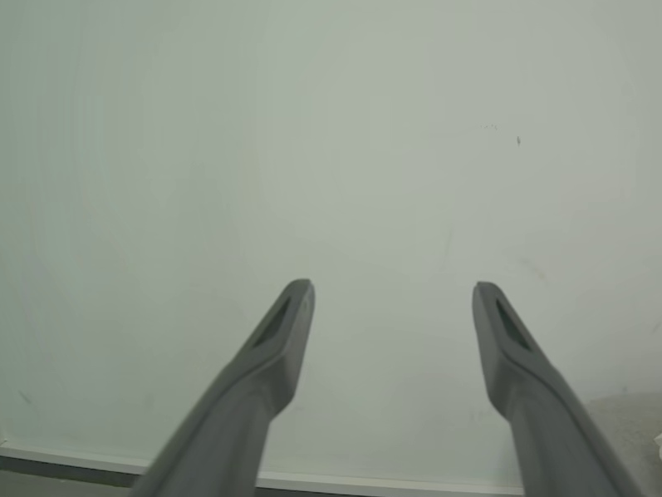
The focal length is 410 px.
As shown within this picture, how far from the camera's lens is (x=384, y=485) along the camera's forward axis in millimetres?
640

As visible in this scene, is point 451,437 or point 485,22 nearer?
point 485,22

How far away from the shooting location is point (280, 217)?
0.575 m

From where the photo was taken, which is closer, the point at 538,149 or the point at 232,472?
the point at 232,472

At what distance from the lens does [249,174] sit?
0.572 m

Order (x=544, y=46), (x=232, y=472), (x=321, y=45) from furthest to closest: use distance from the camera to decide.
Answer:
(x=321, y=45) → (x=544, y=46) → (x=232, y=472)

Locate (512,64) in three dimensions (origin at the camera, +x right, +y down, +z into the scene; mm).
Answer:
(203, -209, 436)

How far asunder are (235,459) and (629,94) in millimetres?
524

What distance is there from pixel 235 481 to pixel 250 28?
55.1cm

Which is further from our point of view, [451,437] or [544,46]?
[451,437]

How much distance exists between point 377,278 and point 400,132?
0.194 metres

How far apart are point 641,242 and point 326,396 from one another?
498mm

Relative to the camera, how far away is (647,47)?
0.387 meters

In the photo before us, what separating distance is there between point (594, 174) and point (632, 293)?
16.5cm

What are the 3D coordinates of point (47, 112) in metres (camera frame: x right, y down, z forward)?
(-0.398, -0.192, 0.642)

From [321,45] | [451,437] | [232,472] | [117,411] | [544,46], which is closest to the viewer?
[232,472]

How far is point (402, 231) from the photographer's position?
527mm

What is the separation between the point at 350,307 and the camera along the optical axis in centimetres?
58.0

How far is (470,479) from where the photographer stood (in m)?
0.601

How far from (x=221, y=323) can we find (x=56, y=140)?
35.2cm

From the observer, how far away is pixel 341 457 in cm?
66.2

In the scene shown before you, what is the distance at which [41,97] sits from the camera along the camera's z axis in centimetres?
63.8

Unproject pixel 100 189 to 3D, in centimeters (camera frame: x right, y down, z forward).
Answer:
(-33.1, -8.5, 64.9)
